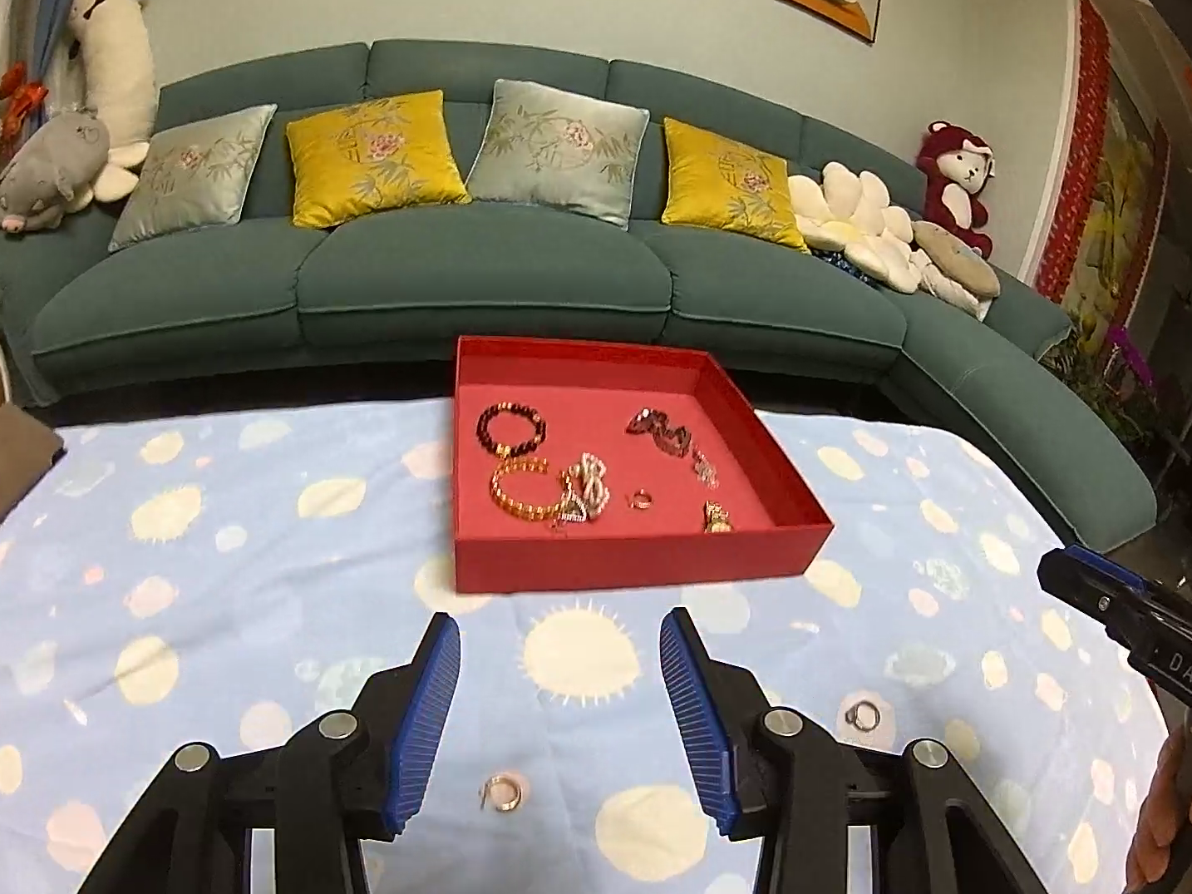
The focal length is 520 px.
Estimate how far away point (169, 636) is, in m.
0.23
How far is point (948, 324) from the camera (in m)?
1.03
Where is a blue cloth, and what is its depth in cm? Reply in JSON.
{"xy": [215, 579], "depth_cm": 26.7}
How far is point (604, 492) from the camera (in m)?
0.35
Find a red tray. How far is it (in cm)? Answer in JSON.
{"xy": [584, 387], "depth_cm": 48.0}
